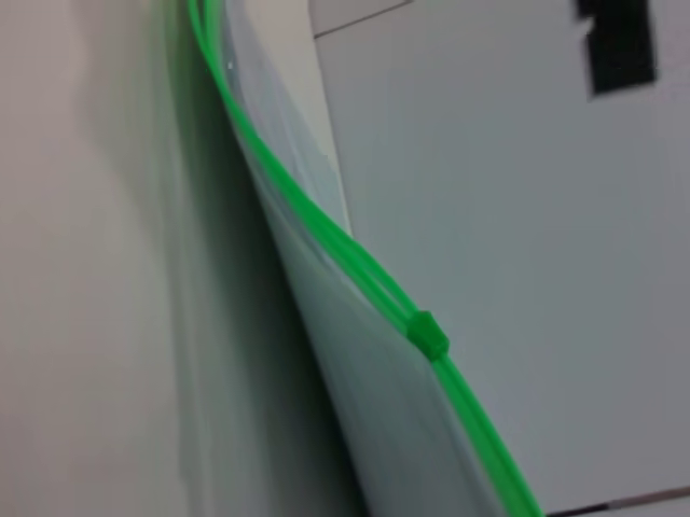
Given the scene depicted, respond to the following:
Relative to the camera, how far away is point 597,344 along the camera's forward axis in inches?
16.14

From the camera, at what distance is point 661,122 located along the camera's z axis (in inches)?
17.49

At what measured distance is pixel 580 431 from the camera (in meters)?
0.39

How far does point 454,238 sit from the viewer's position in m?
0.45

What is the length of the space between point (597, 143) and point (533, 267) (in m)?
0.10

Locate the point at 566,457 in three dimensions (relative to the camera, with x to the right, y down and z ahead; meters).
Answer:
(0.127, 0.117, 0.390)

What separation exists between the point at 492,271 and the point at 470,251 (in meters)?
0.02

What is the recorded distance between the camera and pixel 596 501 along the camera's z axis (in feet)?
1.25

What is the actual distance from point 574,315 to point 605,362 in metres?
0.03

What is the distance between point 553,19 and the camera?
0.47 meters

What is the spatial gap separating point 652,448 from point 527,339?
0.09m

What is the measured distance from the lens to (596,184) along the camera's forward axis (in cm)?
44.4

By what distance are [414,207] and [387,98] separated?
0.09 metres

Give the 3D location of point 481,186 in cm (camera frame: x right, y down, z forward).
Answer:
(9.0, -5.1, 45.6)

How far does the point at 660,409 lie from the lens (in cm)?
38.8

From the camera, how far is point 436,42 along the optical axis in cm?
48.6

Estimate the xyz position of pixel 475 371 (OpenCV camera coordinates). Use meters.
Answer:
(0.079, 0.071, 0.419)

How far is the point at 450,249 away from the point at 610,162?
0.12 meters
